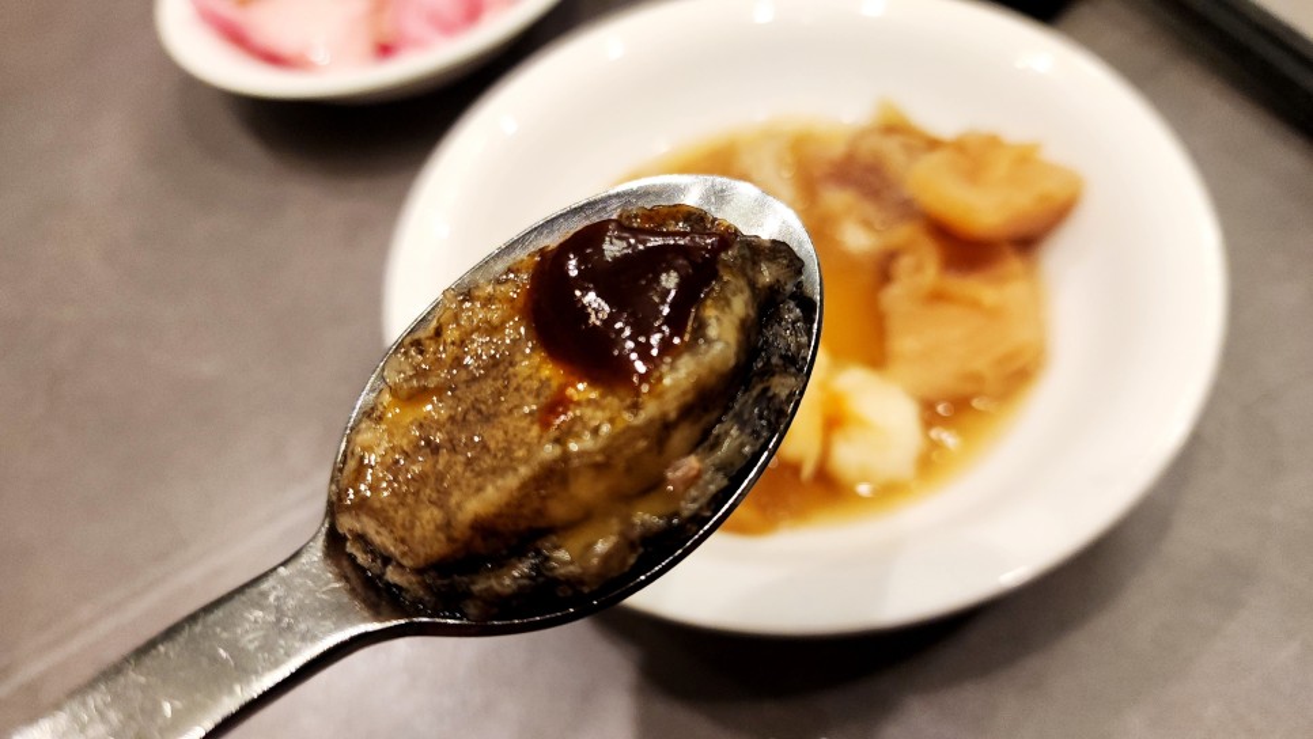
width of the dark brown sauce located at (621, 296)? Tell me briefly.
2.2cm, roughly.

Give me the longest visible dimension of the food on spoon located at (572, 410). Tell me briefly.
Around 5.4cm, longest side.

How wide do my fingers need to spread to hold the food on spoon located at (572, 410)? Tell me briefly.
I'd estimate 3.1cm.

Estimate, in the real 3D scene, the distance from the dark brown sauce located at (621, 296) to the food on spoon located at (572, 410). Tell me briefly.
My estimate is 1.2cm.

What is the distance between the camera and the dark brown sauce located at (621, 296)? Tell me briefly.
About 11.6cm.

